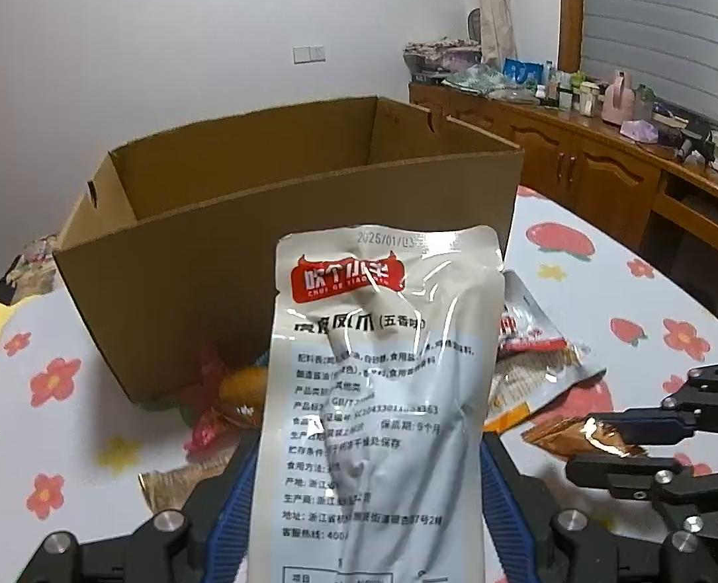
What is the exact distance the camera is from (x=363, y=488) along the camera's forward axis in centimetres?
8.5

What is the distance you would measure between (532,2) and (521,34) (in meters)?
0.204

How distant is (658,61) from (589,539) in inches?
76.67

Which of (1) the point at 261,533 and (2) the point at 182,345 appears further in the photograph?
(2) the point at 182,345

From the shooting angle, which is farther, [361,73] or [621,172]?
[361,73]

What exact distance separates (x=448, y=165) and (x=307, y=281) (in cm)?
15.3

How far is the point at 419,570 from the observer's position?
0.078 metres

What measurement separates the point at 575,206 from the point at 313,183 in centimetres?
148.2

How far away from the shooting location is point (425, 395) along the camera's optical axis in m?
0.097

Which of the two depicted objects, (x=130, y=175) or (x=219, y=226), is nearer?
(x=219, y=226)

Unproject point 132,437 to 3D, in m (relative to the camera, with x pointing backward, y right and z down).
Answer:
(-0.218, -0.146, 0.089)

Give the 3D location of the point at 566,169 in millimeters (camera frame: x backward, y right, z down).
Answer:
(-1369, 786, -488)

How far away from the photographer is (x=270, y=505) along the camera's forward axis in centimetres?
8.9

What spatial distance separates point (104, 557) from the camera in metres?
0.058

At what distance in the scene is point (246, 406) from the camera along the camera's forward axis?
0.206 meters

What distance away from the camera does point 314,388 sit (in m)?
0.108

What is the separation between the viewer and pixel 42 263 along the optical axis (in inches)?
37.12

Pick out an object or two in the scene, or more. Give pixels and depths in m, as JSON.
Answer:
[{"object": "long white snack pouch", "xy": [377, 478], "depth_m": 0.085}, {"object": "open cardboard box", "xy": [288, 194], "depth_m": 0.209}]
